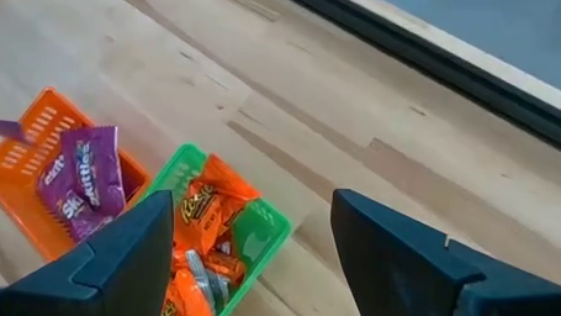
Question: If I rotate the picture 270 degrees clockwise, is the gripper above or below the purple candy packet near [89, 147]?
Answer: above

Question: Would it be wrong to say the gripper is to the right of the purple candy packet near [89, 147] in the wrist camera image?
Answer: no

